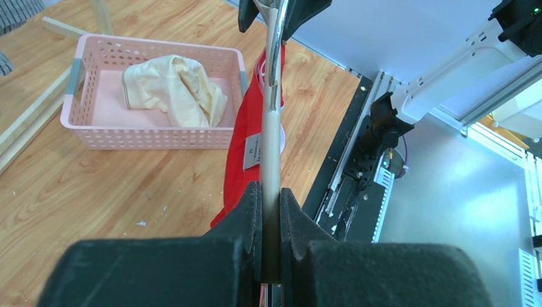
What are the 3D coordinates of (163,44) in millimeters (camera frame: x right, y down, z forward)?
(-220, -220, 539)

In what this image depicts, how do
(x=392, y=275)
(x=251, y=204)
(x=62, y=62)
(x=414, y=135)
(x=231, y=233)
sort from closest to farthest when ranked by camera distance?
(x=392, y=275)
(x=231, y=233)
(x=251, y=204)
(x=62, y=62)
(x=414, y=135)

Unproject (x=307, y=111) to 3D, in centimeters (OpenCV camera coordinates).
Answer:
(7.5, -10.8, 66.8)

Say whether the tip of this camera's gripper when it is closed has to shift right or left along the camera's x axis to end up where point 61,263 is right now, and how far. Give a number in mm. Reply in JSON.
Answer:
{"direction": "left", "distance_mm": 26}

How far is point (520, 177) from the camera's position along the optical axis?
77.2 centimetres

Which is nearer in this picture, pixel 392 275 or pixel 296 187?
pixel 392 275

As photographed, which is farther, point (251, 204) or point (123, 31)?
point (123, 31)

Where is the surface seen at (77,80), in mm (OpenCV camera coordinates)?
(-326, -124, 449)

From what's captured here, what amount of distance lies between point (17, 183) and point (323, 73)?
680 mm

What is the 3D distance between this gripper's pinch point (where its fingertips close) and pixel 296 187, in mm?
413

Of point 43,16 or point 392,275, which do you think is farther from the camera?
point 43,16

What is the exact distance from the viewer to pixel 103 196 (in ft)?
1.471

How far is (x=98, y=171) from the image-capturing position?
0.465m

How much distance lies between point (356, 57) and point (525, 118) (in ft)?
4.819

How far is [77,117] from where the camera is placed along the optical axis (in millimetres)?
440

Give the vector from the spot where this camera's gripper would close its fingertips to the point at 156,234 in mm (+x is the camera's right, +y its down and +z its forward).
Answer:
(-192, 108, 294)

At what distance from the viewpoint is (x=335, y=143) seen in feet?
2.140

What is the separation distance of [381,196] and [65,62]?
712 mm

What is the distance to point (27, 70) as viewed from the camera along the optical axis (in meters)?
0.519

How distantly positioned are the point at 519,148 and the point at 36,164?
1.207 m

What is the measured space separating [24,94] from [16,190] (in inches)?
7.49

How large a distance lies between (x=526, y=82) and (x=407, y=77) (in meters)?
0.272

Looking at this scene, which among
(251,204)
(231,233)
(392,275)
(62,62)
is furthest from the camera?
(62,62)

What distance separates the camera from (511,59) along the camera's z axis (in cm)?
38.0

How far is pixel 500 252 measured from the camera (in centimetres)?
61.9

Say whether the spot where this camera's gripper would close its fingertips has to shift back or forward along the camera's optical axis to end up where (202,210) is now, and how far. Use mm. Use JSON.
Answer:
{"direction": "forward", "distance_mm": 333}

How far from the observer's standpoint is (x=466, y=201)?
66.7cm
